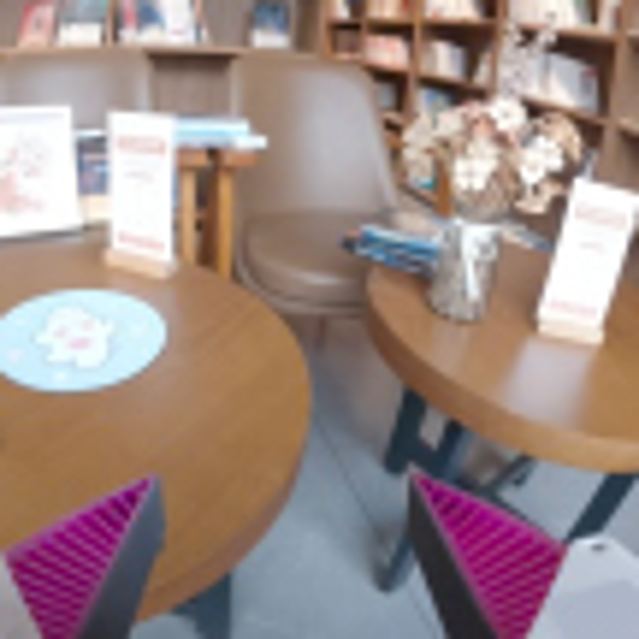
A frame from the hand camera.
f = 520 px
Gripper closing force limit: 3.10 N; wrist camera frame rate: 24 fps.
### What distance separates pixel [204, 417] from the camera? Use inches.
The camera is 16.9 inches from pixel [204, 417].

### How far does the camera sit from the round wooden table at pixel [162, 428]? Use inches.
Approximately 16.1 inches.

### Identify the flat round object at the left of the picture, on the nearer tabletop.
a light blue mat with a white cartoon character

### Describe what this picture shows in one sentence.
Two round wooden tables holding standing cards, a vase of flowers and other items stand near a brown chair and bookshelves, with a gripper's magenta-ridged fingers in the foreground.

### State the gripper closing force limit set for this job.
The gripper closing force limit is 3.10 N.

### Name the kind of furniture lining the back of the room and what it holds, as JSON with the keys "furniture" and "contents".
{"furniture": "wooden shelves", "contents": "books"}

